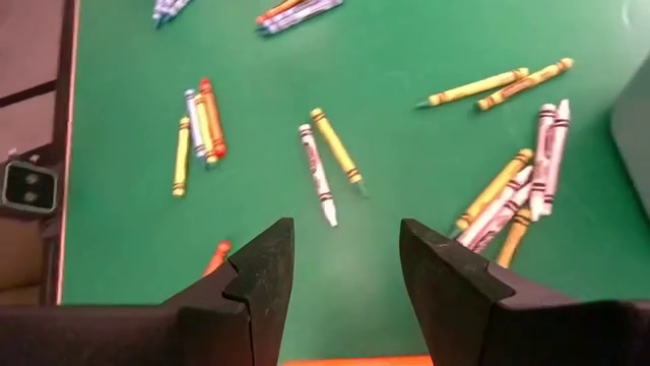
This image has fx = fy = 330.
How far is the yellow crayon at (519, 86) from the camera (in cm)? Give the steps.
Physical span ≈ 8.2 cm
Edge pixels: (479, 107), (573, 60)
Span in pixels = sqrt((573 - 479)^2 + (107 - 60)^2) = 105 px
Depth = focal length * physical span / span in pixels = 330 * 8.2 / 105 = 25.8 cm
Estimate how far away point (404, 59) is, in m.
0.295
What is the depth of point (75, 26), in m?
0.410
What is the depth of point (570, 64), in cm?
25.9
